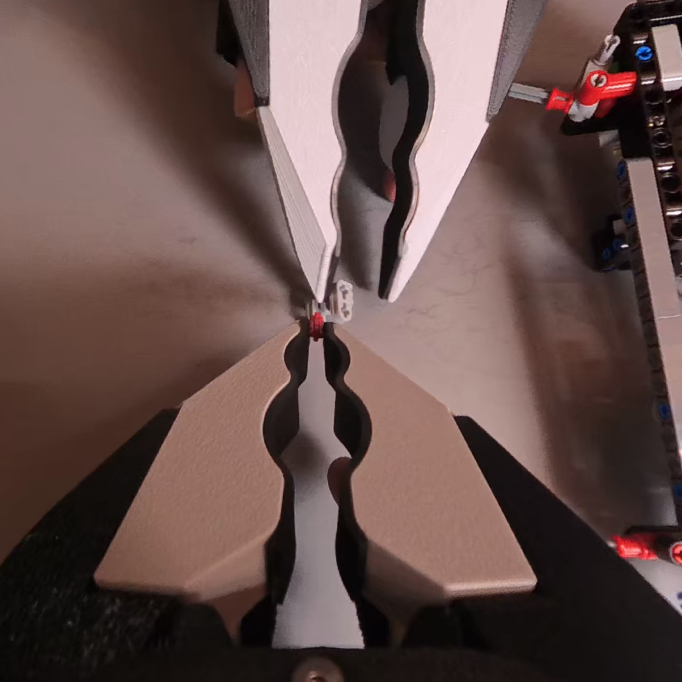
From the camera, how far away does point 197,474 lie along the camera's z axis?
78 millimetres

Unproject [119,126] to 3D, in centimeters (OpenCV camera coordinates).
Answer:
(-9.4, -8.9, 19.3)

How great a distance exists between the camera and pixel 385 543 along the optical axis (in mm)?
67

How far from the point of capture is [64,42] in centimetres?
20.3

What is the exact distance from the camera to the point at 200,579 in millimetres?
61

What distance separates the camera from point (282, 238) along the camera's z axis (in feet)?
0.612

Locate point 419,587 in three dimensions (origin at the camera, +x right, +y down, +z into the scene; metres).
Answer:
(0.011, 0.036, 0.064)

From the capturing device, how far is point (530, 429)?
0.569 ft

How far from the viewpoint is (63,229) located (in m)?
0.176

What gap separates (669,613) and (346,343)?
0.147 meters

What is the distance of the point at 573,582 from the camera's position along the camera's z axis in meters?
0.063

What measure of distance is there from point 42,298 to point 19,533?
0.083m

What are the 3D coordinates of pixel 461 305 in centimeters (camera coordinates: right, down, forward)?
(4.7, -1.3, 18.6)

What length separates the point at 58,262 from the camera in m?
0.172
